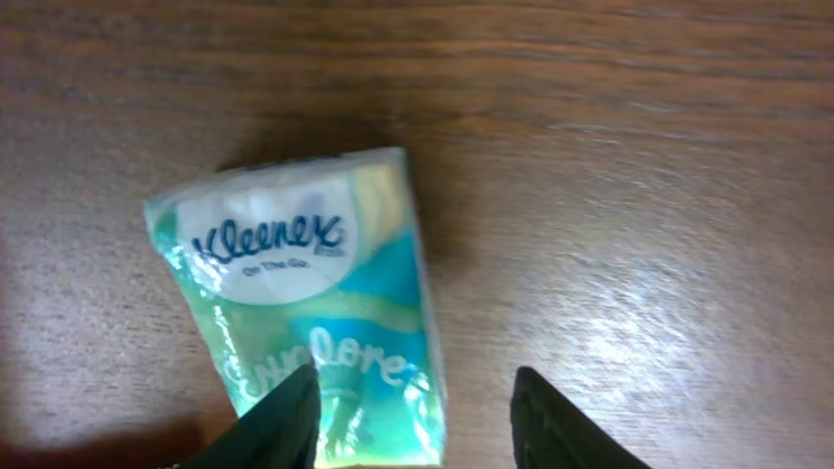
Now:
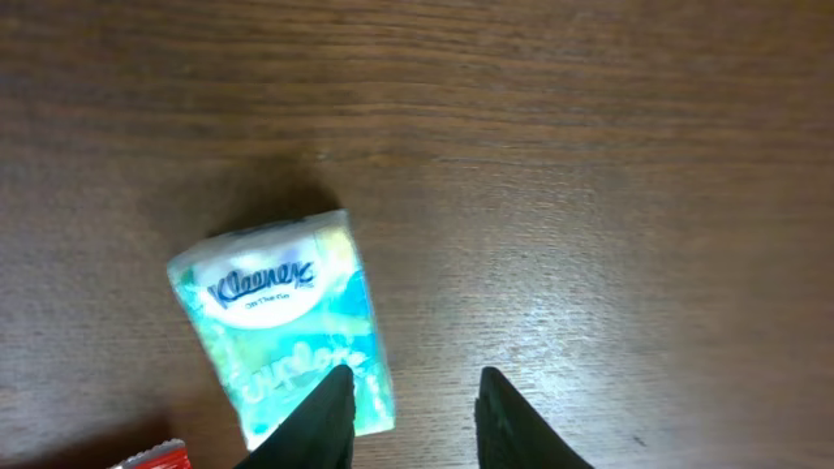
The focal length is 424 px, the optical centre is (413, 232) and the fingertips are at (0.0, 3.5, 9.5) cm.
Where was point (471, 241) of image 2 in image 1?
[593, 247]
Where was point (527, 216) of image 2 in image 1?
[683, 217]
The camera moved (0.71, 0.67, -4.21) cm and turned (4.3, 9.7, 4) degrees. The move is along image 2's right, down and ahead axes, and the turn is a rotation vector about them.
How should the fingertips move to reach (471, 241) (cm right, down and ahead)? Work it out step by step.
Match in image 1: (593, 247)
Lens distortion: small
Corrected for the turn = (593, 247) rotated by (-4.3, -9.7, -4) degrees = (515, 268)
Disparity in x = 515 − 471 = 44 px
Pixels from centre = 515 − 413 = 102 px
Depth = (focal length × move right − pixels from centre × move ahead) / disparity = (424 × 0.71 − 102 × (-4.21)) / 44 = (301.04 − (-429.42)) / 44 = 730.46 / 44 = 16.6 cm
Right of the camera = (x − centre x) × depth / focal length = (471 − 413) × 16.6 / 424 = 2.3 cm
Down from the camera = (y − centre y) × depth / focal length = (241 − 232) × 16.6 / 424 = 0.4 cm
Offset = (right, down, depth) − fingertips = (2.3, 0.4, 16.6) − (0.0, 3.5, 9.5) = (2.3, -3.1, 7.1) cm
Would the fingertips close on that exact spot? no
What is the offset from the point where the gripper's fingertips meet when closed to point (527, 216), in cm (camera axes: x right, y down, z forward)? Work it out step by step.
Match in image 1: (683, 217)
Lens distortion: small
Corrected for the turn = (683, 217) rotated by (-4.3, -9.7, -4) degrees = (590, 234)
Disparity in x = 590 − 527 = 63 px
Pixels from centre = 590 − 413 = 177 px
Depth = (focal length × move right − pixels from centre × move ahead) / disparity = (424 × 0.71 − 177 × (-4.21)) / 63 = (301.04 − (-745.17)) / 63 = 1046.21 / 63 = 16.6 cm
Right of the camera = (x − centre x) × depth / focal length = (527 − 413) × 16.6 / 424 = 4.5 cm
Down from the camera = (y − centre y) × depth / focal length = (216 − 232) × 16.6 / 424 = -0.6 cm
Offset = (right, down, depth) − fingertips = (4.5, -0.6, 16.6) − (0.0, 3.5, 9.5) = (4.5, -4.1, 7.1) cm
Would the fingertips close on that exact spot? no
